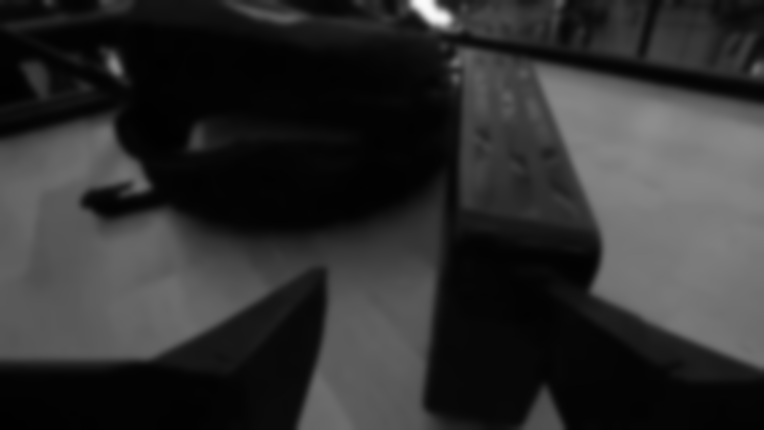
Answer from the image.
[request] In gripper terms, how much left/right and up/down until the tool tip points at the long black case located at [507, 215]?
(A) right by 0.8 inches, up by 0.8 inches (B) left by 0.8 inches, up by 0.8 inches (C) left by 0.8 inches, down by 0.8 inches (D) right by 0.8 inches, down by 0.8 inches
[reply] (A) right by 0.8 inches, up by 0.8 inches
